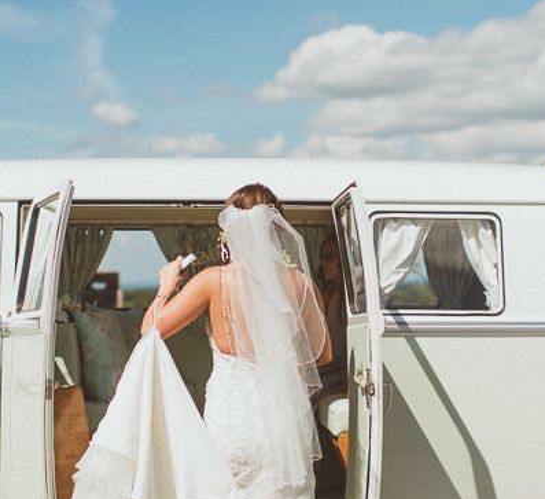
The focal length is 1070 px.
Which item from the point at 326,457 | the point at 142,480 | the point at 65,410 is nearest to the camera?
the point at 142,480

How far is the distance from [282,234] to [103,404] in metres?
1.71

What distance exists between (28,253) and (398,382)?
78.9 inches

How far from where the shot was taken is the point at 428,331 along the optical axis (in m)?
5.57

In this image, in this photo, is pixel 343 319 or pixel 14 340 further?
pixel 343 319

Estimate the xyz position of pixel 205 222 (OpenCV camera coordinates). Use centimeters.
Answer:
(-42, -17, 672)

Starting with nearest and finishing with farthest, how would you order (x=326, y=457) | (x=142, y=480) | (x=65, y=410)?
(x=142, y=480) < (x=65, y=410) < (x=326, y=457)

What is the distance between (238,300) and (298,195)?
100 centimetres

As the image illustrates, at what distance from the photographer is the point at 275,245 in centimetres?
493

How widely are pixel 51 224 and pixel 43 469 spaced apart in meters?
1.14

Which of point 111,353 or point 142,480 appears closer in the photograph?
point 142,480

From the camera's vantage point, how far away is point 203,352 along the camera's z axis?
25.3 ft

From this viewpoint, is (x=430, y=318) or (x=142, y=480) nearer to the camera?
(x=142, y=480)

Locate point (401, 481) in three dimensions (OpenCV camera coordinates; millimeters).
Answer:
(656, 1183, 5508)

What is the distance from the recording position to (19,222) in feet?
18.1

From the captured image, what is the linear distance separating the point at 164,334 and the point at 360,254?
103cm

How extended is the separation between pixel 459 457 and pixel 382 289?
0.94 metres

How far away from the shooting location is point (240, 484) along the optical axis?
485 cm

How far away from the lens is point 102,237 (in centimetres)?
714

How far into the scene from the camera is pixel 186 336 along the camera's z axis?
772 cm

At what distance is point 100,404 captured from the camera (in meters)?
6.03

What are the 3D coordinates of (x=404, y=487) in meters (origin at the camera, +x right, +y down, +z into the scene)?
(0.67, 1.21, 5.50)

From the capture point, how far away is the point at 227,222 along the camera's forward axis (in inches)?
195
